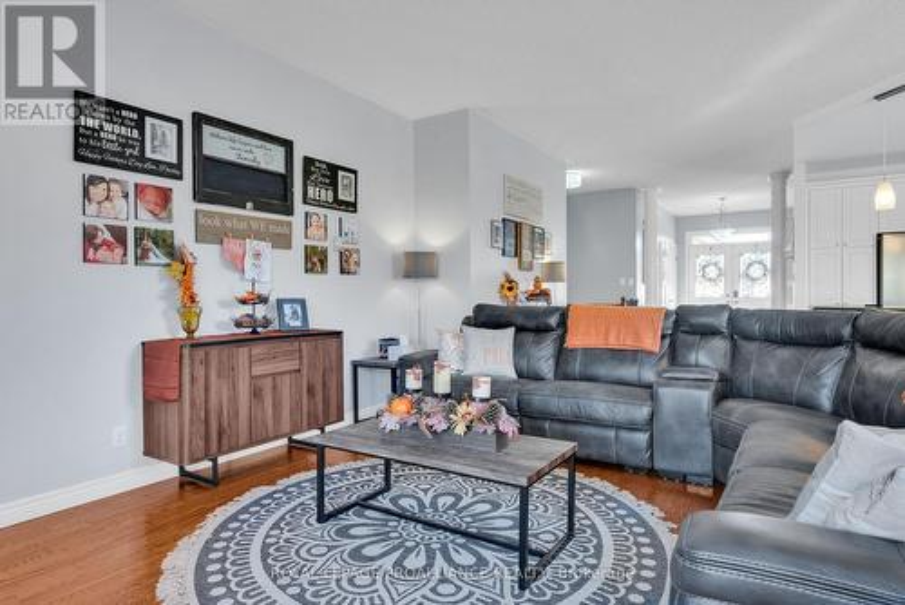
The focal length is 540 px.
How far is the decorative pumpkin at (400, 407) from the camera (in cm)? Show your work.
Endpoints: (386, 407), (413, 407)
Physical span ≈ 12.6 cm
Span in the image = 413 − 386 = 27 px
Depth = focal length × physical span / span in the image = 540 × 12.6 / 27 = 252.0 cm
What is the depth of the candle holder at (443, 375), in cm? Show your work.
Endpoints: (443, 361), (441, 395)
Physical span ≈ 16.9 cm
Span in the image = √((443 − 441)² + (395 − 361)²) = 34 px
Depth = focal length × physical span / span in the image = 540 × 16.9 / 34 = 268.4 cm
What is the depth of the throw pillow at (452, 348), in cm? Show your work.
Endpoints: (454, 330), (454, 371)
Physical span ≈ 30.8 cm
Span in the image = 371 − 330 = 41 px
Depth = focal length × physical span / span in the image = 540 × 30.8 / 41 = 405.7 cm
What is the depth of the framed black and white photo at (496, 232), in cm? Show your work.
Endpoints: (496, 219), (496, 249)
Physical span ≈ 30.4 cm
Span in the image = 249 − 219 = 30 px
Depth = focal length × physical span / span in the image = 540 × 30.4 / 30 = 547.2 cm
